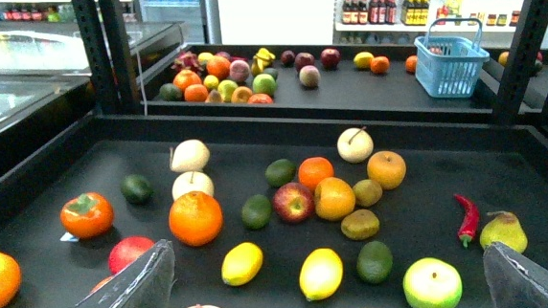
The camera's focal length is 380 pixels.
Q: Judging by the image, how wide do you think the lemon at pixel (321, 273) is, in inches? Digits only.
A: 2.8
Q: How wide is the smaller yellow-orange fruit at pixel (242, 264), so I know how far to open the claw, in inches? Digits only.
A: 3.2
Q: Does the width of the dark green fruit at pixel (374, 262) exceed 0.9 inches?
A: yes
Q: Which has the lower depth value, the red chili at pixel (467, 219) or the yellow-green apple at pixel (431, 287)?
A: yellow-green apple
